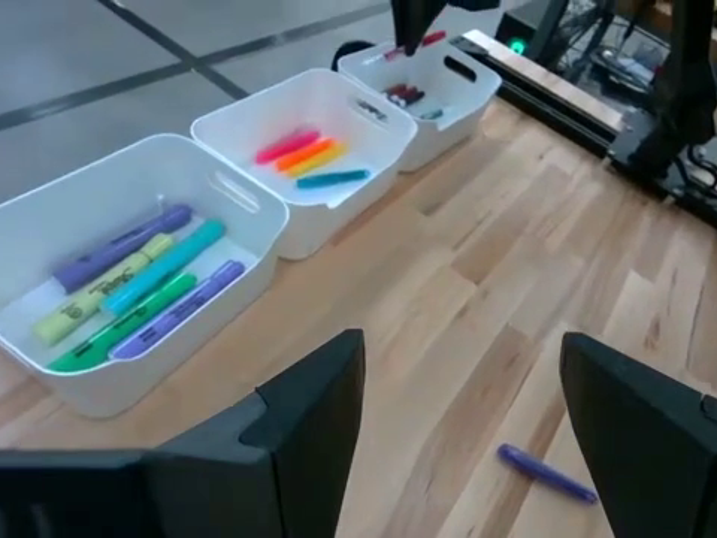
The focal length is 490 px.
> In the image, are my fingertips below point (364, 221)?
Yes.
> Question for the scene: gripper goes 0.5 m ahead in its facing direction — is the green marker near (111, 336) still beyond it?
No.
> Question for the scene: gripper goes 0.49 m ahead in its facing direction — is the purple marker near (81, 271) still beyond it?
No.
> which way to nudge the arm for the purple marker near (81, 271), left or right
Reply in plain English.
To center on the purple marker near (81, 271), the arm must translate left.
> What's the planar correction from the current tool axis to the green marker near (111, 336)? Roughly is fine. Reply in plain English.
In the tool frame, pointing the fingers straight at the green marker near (111, 336) calls for a shift of 24 cm to the left and 10 cm down.
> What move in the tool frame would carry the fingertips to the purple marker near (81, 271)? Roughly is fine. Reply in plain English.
In the end effector's own frame, reaching the purple marker near (81, 271) takes a move of 27 cm to the left, 7 cm down and 25 cm forward.
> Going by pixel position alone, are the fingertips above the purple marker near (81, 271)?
No.
